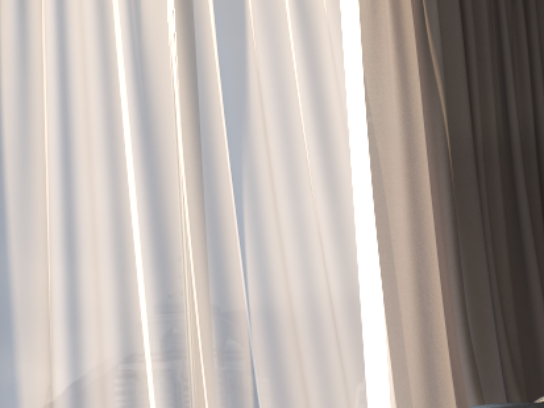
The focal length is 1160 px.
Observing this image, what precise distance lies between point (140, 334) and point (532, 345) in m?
1.64

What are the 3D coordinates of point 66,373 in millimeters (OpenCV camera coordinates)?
(-613, 515, 3615)

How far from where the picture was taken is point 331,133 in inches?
166

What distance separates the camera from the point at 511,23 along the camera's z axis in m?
4.78

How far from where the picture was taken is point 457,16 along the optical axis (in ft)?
15.0

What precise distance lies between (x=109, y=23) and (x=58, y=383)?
1131mm

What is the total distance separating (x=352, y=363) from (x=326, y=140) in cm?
81

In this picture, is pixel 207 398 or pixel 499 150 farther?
pixel 499 150

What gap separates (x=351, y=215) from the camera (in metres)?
4.21

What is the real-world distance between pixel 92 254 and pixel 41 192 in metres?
0.24

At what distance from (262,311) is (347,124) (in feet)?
2.58

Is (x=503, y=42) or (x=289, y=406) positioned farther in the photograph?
(x=503, y=42)

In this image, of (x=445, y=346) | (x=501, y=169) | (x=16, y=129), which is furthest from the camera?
(x=501, y=169)

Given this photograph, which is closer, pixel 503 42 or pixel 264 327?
pixel 264 327

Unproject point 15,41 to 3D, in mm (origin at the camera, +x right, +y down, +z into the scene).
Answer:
(-753, -481, 3686)

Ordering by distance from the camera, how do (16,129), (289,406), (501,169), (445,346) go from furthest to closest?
(501,169)
(445,346)
(289,406)
(16,129)

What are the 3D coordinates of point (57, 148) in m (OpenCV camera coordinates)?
(-0.65, -0.17, 3.73)

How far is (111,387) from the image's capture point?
3647 mm

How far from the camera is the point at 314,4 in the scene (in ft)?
14.0

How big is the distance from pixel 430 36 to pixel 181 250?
4.57 ft

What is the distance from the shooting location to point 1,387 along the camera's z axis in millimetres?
3466

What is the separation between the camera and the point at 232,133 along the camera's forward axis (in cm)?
406

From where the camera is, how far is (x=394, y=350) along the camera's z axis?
4.20m
